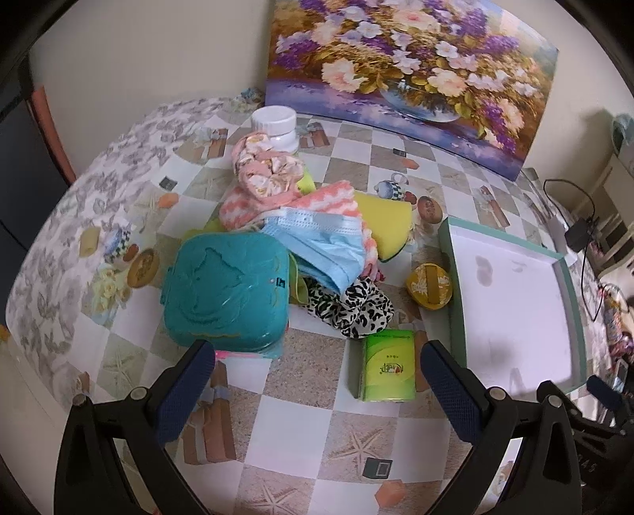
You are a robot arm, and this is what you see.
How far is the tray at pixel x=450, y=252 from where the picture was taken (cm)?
24.2 centimetres.

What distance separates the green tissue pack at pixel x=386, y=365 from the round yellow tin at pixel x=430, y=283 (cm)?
9.9 centimetres.

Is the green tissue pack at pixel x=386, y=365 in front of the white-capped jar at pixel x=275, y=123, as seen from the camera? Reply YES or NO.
YES.

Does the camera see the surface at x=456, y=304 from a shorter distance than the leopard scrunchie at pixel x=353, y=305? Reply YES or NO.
NO.

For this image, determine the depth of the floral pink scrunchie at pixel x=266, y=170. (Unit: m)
0.215 metres.

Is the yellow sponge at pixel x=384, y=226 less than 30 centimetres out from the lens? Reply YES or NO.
YES.

